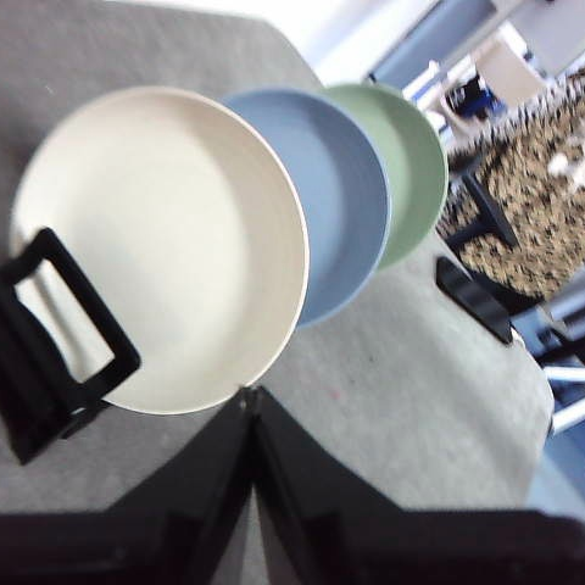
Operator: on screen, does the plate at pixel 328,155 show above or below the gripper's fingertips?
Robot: above
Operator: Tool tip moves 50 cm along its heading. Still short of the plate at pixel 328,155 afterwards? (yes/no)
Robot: no
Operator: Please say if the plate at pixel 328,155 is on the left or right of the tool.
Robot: right
